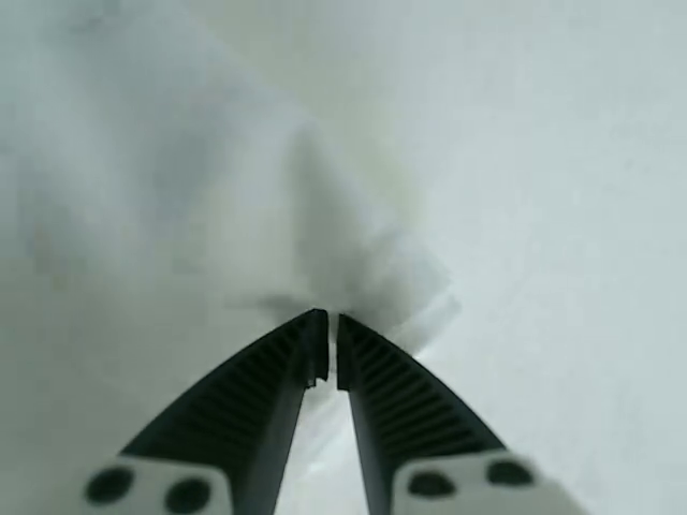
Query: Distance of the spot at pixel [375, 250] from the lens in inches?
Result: Estimated at 5.8 inches.
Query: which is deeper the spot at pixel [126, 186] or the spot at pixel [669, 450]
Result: Probably the spot at pixel [669, 450].
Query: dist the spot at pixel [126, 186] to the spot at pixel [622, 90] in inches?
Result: ~5.8 inches
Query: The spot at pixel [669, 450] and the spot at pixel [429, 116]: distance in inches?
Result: roughly 5.4 inches
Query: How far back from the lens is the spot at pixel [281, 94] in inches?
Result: About 5.4 inches.
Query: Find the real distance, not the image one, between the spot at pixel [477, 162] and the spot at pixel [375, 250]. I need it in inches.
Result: It's about 1.6 inches.
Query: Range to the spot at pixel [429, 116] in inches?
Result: It's roughly 5.6 inches from the lens.
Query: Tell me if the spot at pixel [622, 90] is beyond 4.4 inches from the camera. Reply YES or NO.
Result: YES
